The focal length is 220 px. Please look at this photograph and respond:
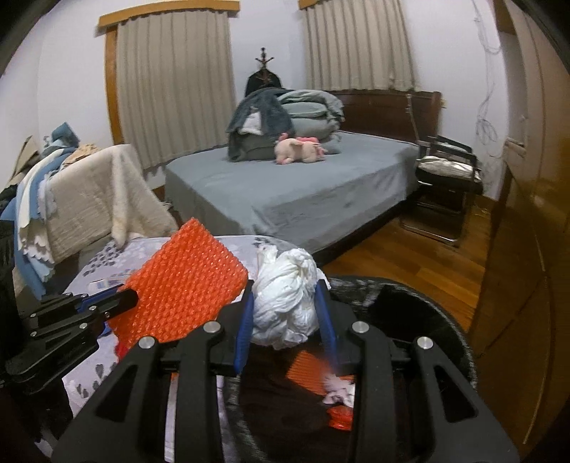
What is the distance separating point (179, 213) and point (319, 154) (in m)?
1.311

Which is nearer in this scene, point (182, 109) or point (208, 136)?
point (182, 109)

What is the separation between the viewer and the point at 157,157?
6.946 ft

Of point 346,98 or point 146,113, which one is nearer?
point 146,113

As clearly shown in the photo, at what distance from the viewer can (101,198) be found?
0.512 metres

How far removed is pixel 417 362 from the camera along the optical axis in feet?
0.181

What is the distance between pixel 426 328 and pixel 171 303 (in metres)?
0.350

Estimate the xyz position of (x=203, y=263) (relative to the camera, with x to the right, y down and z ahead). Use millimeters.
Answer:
(-77, 28, 192)

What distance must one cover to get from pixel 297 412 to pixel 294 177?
3.042 feet

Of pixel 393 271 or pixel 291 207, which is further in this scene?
pixel 393 271

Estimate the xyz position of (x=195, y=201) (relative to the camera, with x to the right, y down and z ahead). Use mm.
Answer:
(-519, -184, 1170)

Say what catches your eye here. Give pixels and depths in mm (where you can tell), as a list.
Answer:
- draped chair (89, 207)
- crumpled white tissue wad (288, 302): 102 mm
- black folding chair (449, 171): 1005 mm
- black bin (409, 321): 296 mm
- grey bed (302, 185): 912 mm

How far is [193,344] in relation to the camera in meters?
0.066

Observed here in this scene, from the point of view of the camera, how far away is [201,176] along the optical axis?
1.258 meters

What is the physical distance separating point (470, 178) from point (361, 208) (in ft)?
2.388

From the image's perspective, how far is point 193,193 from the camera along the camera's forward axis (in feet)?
3.783

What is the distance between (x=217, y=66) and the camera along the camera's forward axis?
80.29 inches

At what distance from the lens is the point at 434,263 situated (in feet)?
3.449
